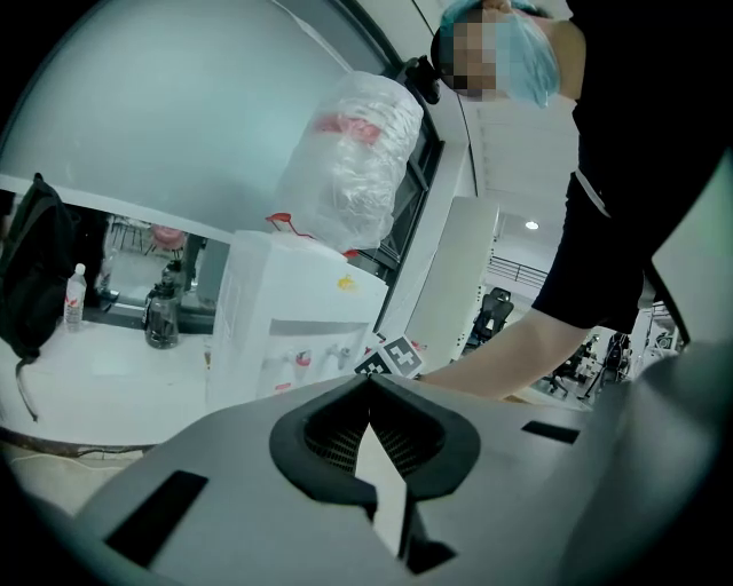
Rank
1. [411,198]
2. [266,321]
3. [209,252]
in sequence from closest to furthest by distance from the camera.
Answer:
[266,321]
[209,252]
[411,198]

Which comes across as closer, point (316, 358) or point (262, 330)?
point (262, 330)

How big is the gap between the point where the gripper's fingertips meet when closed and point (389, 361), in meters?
0.123

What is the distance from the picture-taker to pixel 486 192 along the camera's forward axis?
2.602m

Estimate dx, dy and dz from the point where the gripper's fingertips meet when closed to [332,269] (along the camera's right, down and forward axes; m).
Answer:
(-0.060, -0.086, 0.158)

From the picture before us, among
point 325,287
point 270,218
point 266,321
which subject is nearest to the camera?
point 266,321

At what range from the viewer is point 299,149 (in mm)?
294

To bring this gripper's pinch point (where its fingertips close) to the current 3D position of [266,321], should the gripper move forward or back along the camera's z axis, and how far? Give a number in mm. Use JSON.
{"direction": "forward", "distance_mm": 101}

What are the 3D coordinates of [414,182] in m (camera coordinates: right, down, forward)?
(0.505, -1.126, 1.596)

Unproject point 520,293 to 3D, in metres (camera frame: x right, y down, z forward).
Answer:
(5.217, 0.112, 4.674)

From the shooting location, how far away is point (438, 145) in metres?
1.678

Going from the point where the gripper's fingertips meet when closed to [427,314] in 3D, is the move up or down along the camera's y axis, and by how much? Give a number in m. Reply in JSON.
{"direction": "down", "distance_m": 0.180}

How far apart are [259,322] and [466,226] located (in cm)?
180.3

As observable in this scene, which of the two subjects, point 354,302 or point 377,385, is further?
point 354,302

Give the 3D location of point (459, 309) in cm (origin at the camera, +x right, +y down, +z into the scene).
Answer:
(86.2, 17.7, 146.0)

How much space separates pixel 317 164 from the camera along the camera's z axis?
279mm

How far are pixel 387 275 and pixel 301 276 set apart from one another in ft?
5.262

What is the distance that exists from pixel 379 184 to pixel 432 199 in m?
1.701

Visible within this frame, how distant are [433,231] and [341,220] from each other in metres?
1.580

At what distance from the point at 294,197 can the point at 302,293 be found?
20.6 cm

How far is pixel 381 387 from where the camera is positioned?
9.1 centimetres

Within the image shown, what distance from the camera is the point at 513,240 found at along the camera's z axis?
4589 millimetres

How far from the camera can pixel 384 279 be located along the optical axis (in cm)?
179.9

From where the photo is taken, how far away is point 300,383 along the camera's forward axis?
338mm

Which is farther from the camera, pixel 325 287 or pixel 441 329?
pixel 441 329

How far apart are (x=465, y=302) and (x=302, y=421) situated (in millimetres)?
1662

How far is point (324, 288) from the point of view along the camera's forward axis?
267mm
